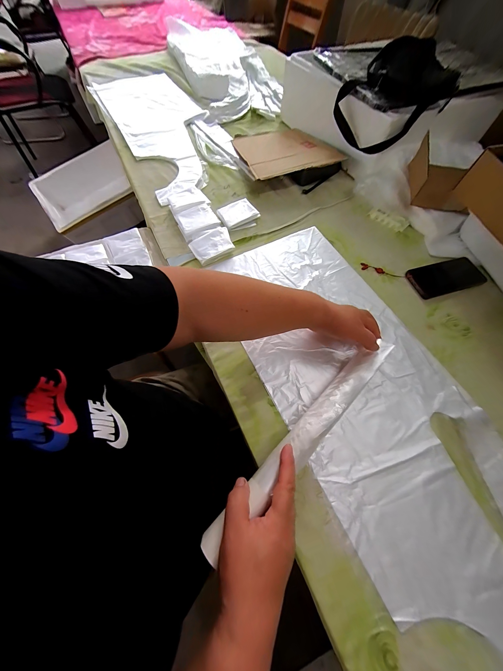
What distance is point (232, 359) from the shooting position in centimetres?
41.8

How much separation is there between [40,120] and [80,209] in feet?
3.62

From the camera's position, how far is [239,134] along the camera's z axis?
2.536 ft

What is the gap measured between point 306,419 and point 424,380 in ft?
0.80

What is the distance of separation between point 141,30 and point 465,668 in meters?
2.48

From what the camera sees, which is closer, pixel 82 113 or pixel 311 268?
pixel 311 268

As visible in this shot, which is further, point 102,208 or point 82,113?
point 82,113

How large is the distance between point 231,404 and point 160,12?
2612mm

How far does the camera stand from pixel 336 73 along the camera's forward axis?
59.2 cm

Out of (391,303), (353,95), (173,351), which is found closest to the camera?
(391,303)

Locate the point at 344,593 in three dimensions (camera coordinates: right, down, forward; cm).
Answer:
(11.5, 31.8, 27.8)

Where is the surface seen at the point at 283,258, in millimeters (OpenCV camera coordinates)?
(75, -180, 527)

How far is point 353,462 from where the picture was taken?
34.5 centimetres

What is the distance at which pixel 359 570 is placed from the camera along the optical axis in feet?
0.95

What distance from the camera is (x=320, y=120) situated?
2.394ft

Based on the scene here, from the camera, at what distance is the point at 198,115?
0.81 m

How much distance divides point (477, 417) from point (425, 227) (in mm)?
449

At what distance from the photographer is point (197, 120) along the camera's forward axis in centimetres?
80.9

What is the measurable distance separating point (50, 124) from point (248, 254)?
2529mm

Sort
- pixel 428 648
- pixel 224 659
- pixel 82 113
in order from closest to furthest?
1. pixel 224 659
2. pixel 428 648
3. pixel 82 113

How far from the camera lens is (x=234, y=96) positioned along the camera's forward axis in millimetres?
840

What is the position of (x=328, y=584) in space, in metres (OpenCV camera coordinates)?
(0.097, 0.311, 0.281)

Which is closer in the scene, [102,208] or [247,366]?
[247,366]
